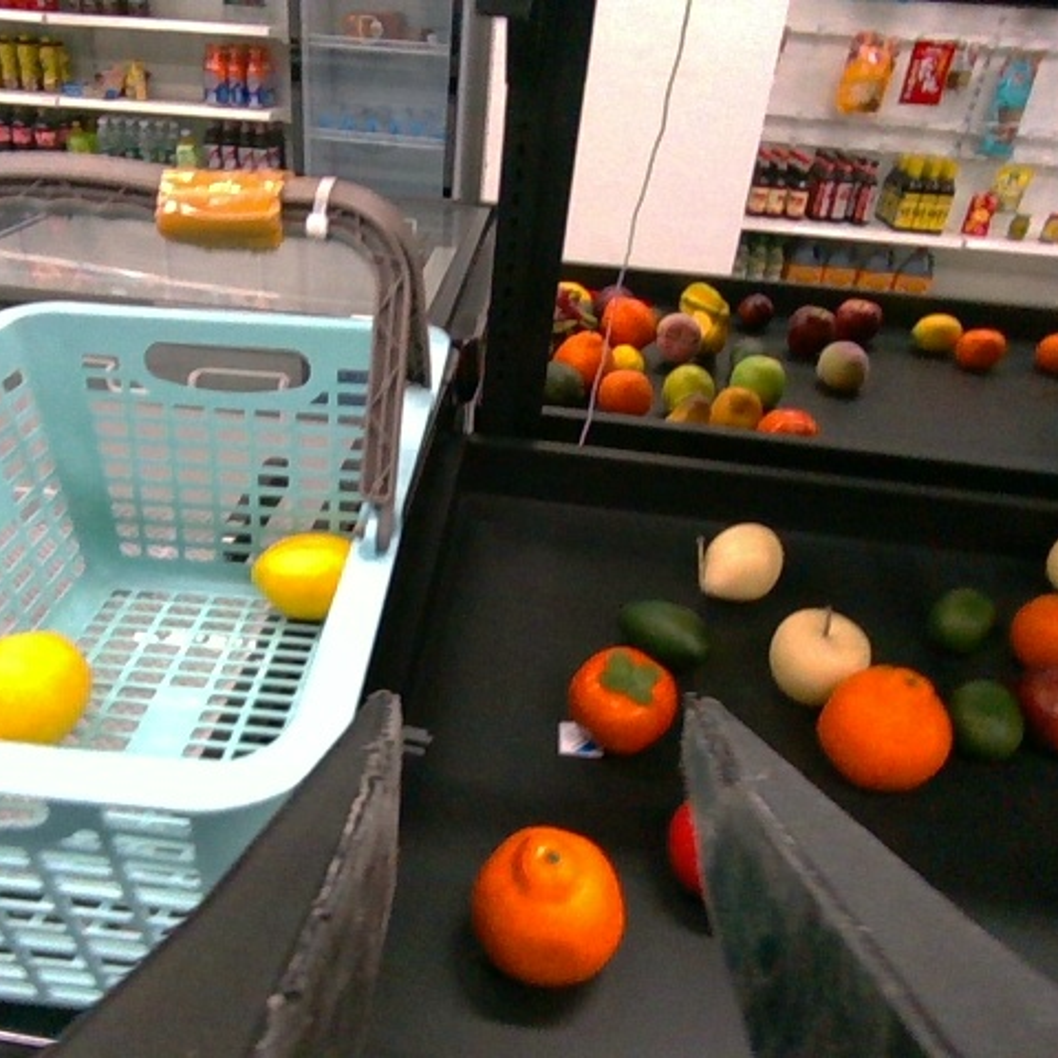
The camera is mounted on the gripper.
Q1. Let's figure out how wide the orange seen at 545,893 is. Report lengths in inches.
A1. 3.7

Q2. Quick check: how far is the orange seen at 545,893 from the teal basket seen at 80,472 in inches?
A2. 15.9

